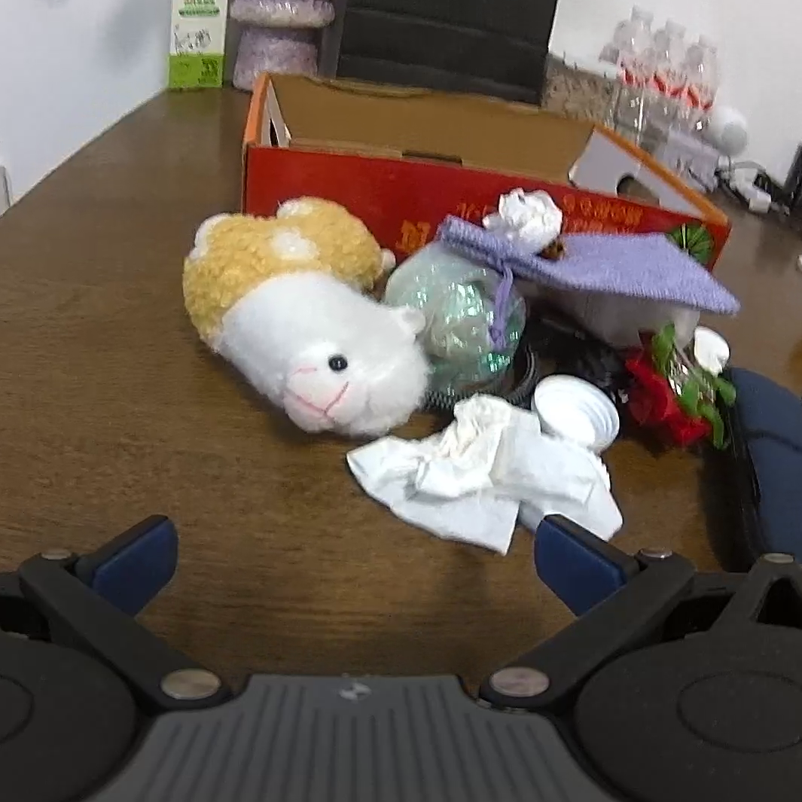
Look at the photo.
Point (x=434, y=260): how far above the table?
5.7 centimeters

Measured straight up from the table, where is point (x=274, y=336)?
4.1 centimeters

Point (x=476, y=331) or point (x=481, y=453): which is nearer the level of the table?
point (x=481, y=453)

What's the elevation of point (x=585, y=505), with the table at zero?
2.6 centimeters

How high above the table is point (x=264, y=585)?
0.0 centimeters

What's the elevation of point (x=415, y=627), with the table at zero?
0.0 centimeters

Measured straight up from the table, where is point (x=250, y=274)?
5.1 centimeters

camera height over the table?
16.5 centimeters

